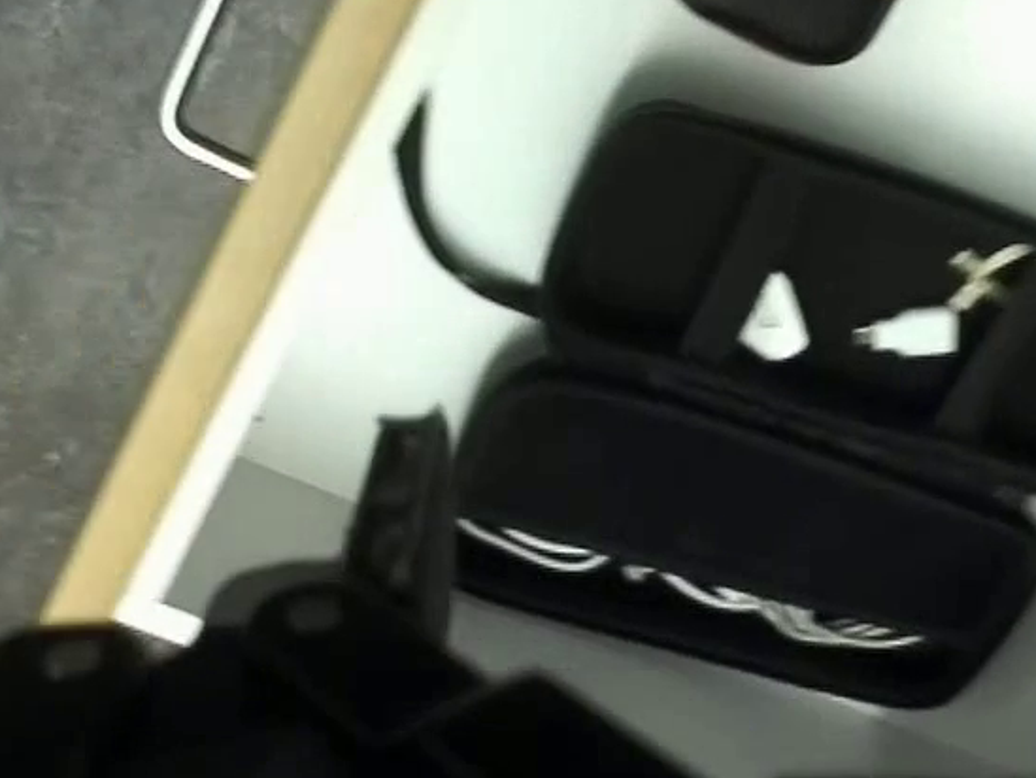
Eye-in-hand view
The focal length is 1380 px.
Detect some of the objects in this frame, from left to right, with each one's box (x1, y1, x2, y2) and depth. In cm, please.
- black tape strip: [394, 98, 538, 319], 49.7 cm
- white cable: [457, 519, 925, 651], 56.3 cm
- white triangular plastic piece: [740, 272, 810, 363], 49.8 cm

